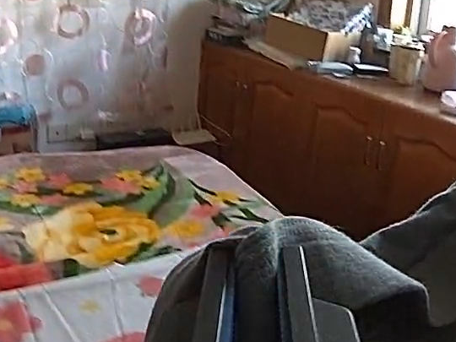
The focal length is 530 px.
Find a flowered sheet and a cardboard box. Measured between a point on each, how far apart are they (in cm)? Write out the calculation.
Flowered sheet: at (4, 223), depth ≈ 105.9 cm
Cardboard box: at (290, 35), depth ≈ 199.5 cm
Difference across the image ≈ 90.5 cm
Depth difference = 199.5 - 105.9 = 93.6 cm
Distance = √(difference across the image² + depth difference²) = √(90.5² + 93.6²) = 130.2 cm
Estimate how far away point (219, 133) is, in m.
2.297
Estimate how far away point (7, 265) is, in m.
0.910
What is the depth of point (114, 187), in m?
1.330
